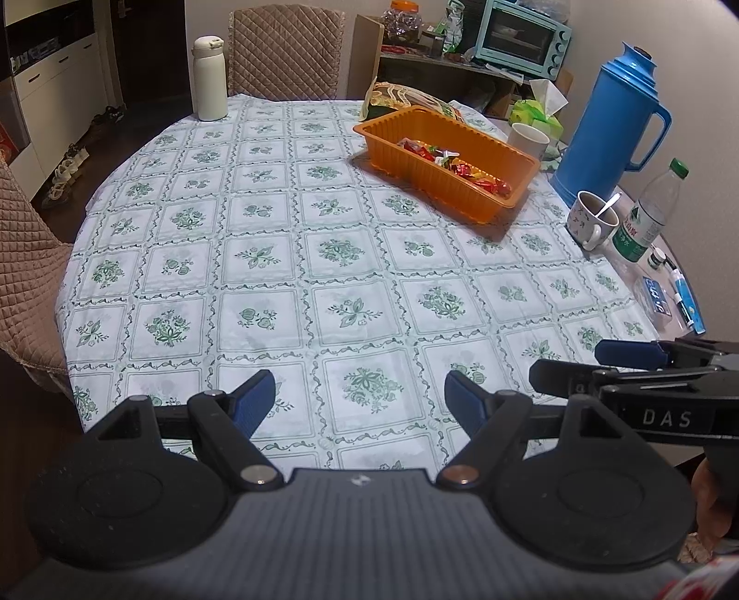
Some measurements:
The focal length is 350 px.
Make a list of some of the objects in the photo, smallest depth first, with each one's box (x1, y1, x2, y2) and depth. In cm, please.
- blue thermos jug: [551, 43, 672, 207], 38.4 cm
- white floral mug: [566, 191, 619, 251], 46.1 cm
- white thermos bottle: [192, 36, 228, 121], 52.9 cm
- white paper cup: [507, 123, 550, 160], 55.2 cm
- orange plastic basket: [353, 107, 539, 223], 56.6 cm
- green tissue pack: [509, 100, 563, 142], 69.8 cm
- plastic jar: [382, 0, 422, 45], 103.6 cm
- brown quilted chair: [228, 5, 345, 101], 103.8 cm

